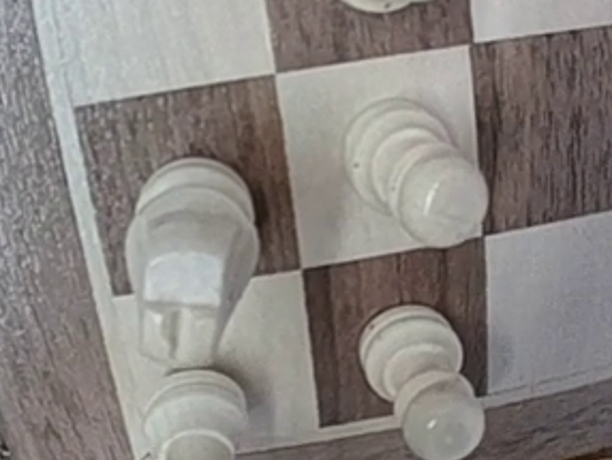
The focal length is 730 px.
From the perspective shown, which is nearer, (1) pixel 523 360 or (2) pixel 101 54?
(2) pixel 101 54

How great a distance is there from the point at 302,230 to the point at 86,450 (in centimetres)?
5.5

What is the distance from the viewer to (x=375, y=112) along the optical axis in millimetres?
104

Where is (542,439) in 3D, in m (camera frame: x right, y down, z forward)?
(0.046, 0.040, 0.133)

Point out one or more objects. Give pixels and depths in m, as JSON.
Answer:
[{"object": "knight", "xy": [182, 251], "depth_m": 0.073}]

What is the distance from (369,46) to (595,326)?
0.214 ft

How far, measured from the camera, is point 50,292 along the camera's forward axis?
0.11 meters

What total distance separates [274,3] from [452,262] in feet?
0.16

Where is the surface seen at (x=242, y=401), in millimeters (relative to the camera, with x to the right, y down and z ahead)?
(-9, 27, 113)

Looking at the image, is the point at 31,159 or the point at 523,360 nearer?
the point at 31,159

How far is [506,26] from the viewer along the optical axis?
0.10 m

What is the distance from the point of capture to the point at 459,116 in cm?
10.9

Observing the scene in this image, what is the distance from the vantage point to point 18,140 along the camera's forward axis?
0.10 m

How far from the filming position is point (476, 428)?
9.6cm

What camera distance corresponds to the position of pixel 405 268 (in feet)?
0.38

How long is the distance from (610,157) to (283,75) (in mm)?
56

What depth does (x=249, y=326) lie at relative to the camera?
0.12 meters

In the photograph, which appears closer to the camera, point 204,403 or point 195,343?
point 195,343
